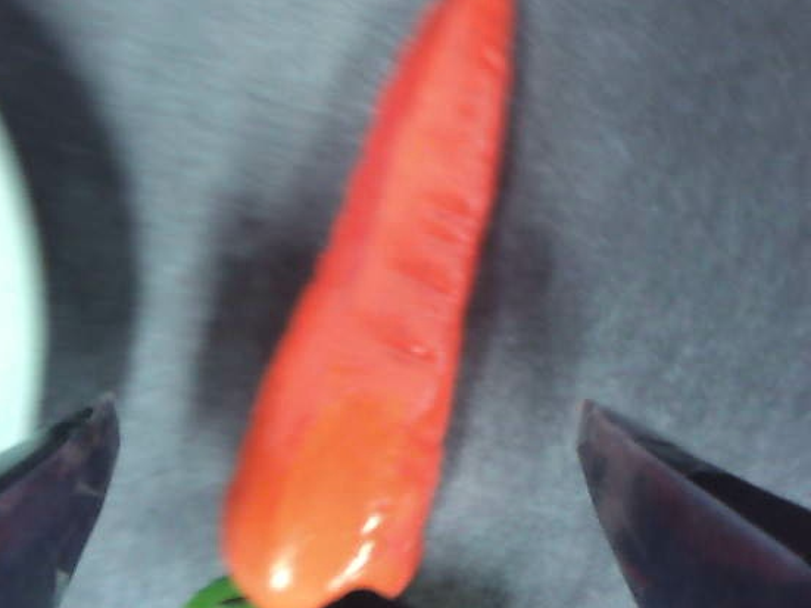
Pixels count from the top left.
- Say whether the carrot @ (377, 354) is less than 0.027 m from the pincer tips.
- yes
